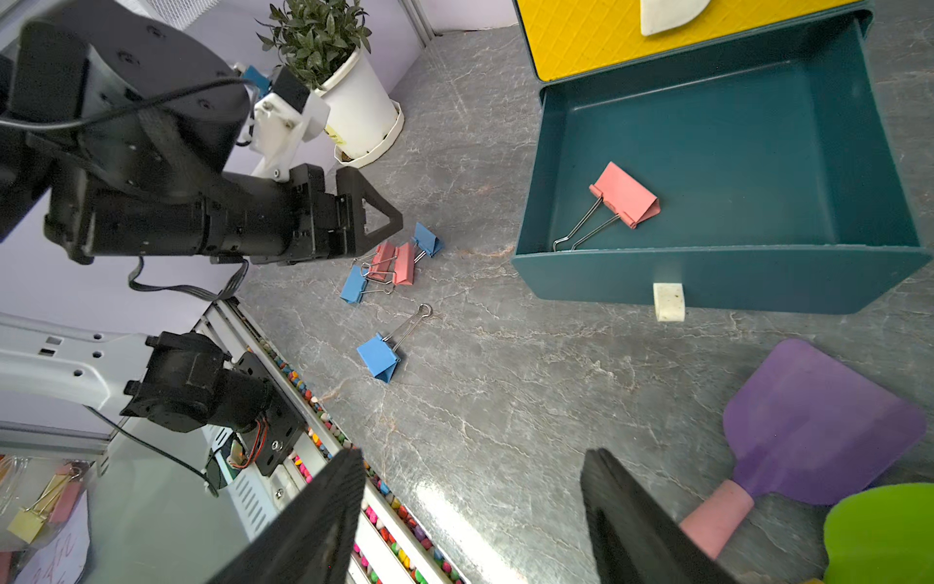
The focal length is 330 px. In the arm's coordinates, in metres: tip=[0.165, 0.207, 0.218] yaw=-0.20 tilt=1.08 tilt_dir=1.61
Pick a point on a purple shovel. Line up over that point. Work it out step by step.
Purple shovel: at (815, 428)
Where the gripper would land: (579, 496)
Offset right in the picture ~ 0.153 m
Offset up in the picture ~ 0.033 m
Picture right, in the arm's axes = (cos(yaw), sin(yaw)) = (cos(-0.20), sin(-0.20)) = (0.980, -0.199)
Picture up, in the arm's axes = (-sin(yaw), cos(yaw)) = (0.199, 0.980)
Move = offset right * picture right + offset up * picture up = 0.153 * (0.980, -0.199) + 0.033 * (0.199, 0.980) = (0.157, 0.002) m
Target = tip + move = (0.165, 0.207) + (0.157, 0.002) = (0.322, 0.209) m
Distance to move = sqrt(0.157**2 + 0.002**2) = 0.157 m
Already lined up (within 0.02 m)? 0.157 >= 0.02, so no
